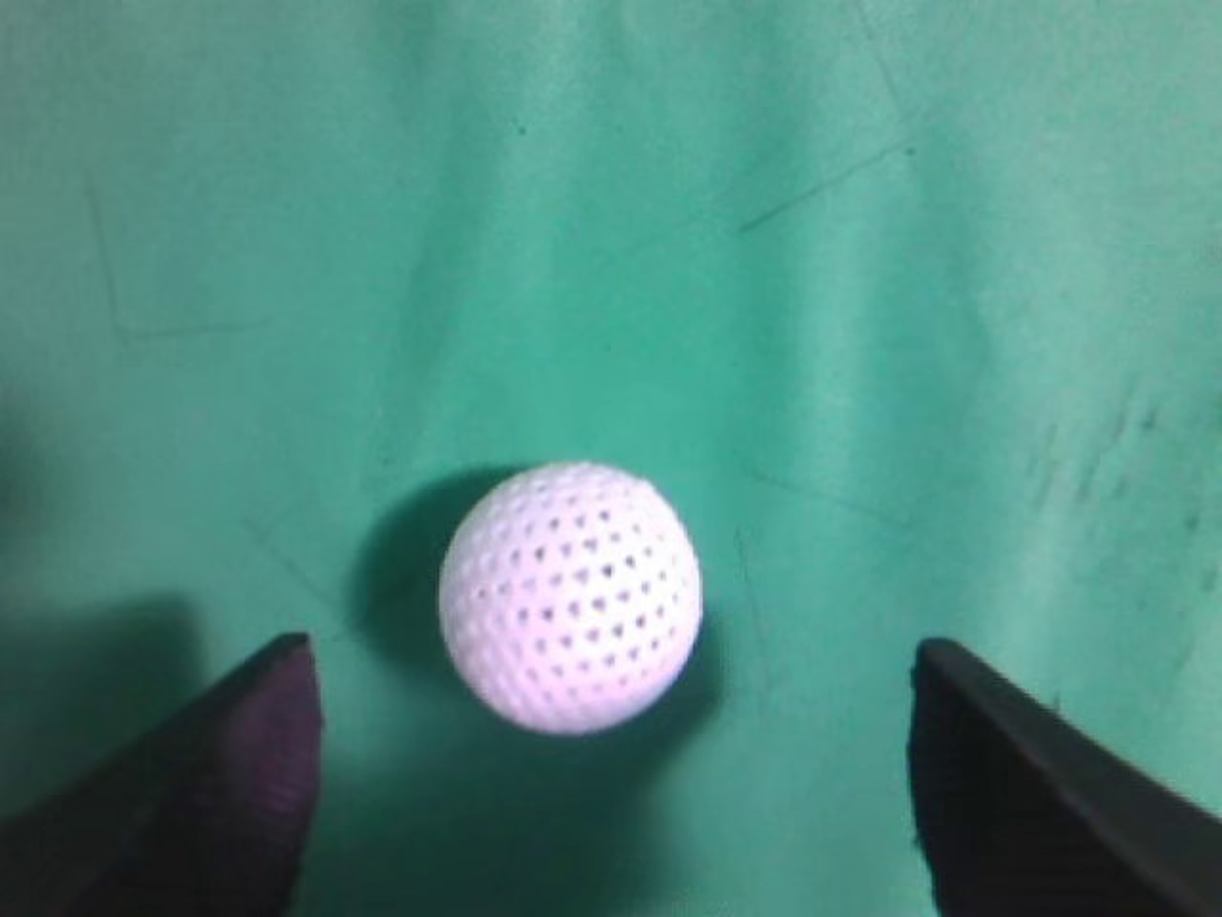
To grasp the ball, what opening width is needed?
3.9 centimeters.

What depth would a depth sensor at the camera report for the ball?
13.0 centimeters.

